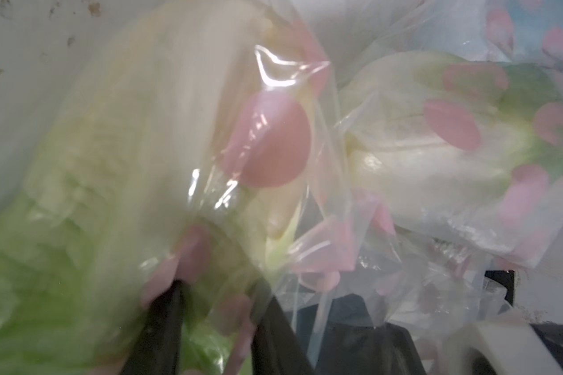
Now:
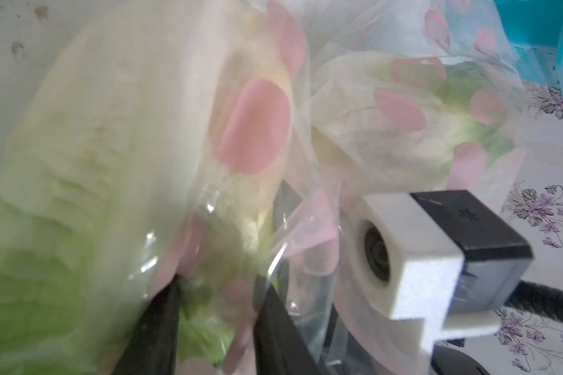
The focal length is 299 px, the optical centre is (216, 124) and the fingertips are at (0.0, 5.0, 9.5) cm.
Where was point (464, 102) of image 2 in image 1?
[526, 115]
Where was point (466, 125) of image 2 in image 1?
[527, 140]
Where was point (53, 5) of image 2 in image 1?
[104, 1]
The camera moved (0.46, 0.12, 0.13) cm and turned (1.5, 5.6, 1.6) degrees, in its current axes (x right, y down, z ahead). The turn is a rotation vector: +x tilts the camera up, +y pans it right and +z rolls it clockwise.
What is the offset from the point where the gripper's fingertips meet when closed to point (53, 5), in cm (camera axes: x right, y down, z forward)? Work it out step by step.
Same point in image 1: (104, 1)
Lens distortion: small
Corrected for the turn = (104, 1) rotated by (-1.5, -5.6, -1.6) degrees = (67, 9)
Disparity in x = 67 − 53 = 14 px
Pixels from centre = 67 − 216 = -149 px
Depth = (focal length × move right − pixels from centre × move ahead) / disparity = (299 × 0.46 − (-149) × 0.13) / 14 = (137.54 − (-19.37)) / 14 = 156.91 / 14 = 11.2 cm
Right of the camera ≈ -6.1 cm
Down from the camera ≈ -4.2 cm
From the fingertips = (right, down, depth) − fingertips = (-6.1, -4.2, 11.2) − (0.0, 5.0, 9.5) = (-6.1, -9.2, 1.7) cm
Between the fingers? no
